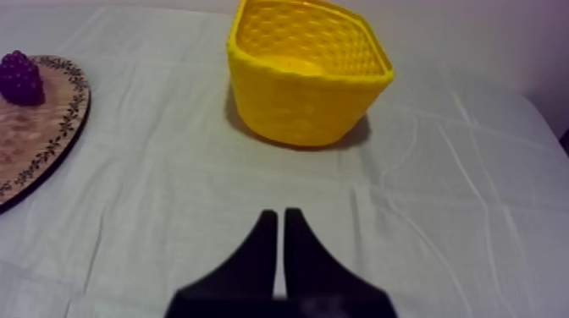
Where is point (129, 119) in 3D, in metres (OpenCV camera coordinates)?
(-0.194, -0.048, 0.352)

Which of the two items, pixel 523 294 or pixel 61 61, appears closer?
pixel 523 294

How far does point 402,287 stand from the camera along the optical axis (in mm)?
285

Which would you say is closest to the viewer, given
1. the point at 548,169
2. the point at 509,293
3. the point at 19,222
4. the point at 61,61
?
the point at 19,222

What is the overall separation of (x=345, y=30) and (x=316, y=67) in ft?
0.253

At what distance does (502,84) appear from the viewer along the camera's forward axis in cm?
68.2

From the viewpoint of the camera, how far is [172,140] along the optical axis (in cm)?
34.6

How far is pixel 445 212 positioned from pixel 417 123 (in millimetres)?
162

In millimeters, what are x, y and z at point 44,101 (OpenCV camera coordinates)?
(-330, -78, 339)

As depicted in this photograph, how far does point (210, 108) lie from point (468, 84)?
53.7cm

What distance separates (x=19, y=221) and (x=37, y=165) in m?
0.066

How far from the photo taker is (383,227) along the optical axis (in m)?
0.329

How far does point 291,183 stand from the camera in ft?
1.124

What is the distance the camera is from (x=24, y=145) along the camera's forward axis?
0.945 feet

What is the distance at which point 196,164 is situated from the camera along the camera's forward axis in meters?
0.331

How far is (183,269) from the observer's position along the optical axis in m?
0.254

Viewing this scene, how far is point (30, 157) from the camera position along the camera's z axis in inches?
10.89

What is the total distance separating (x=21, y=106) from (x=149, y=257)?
0.298 metres

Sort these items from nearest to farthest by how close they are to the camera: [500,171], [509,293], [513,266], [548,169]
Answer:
1. [509,293]
2. [513,266]
3. [500,171]
4. [548,169]

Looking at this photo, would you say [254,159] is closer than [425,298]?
No

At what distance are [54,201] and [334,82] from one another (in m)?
0.296

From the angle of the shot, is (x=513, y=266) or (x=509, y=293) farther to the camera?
(x=513, y=266)

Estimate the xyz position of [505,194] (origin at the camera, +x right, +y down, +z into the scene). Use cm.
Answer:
(31.2, 5.1, 40.9)
